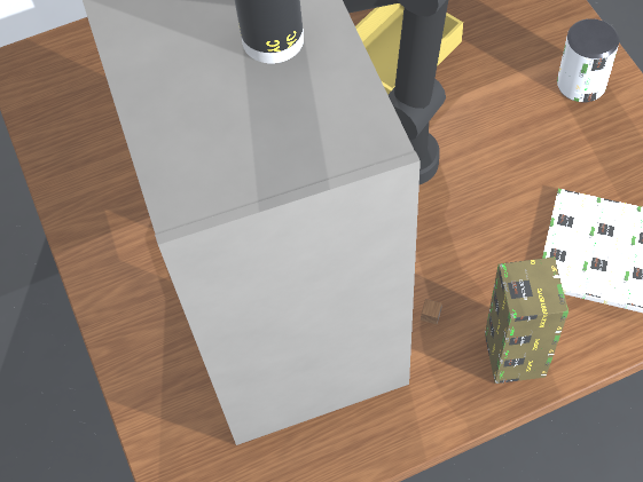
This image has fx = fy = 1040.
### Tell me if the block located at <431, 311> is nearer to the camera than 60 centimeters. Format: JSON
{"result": false}

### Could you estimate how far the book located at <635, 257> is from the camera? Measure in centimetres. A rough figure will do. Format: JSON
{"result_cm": 141}

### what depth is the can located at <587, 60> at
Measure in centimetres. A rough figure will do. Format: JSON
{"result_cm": 147}

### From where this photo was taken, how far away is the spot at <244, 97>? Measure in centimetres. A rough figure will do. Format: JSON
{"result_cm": 95}

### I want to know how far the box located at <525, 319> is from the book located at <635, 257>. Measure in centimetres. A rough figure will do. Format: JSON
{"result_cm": 31}

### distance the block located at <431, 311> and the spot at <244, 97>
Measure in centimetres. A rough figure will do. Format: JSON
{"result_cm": 53}

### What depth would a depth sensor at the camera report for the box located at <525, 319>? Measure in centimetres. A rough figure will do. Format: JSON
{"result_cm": 118}

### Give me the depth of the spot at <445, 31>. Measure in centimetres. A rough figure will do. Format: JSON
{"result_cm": 163}

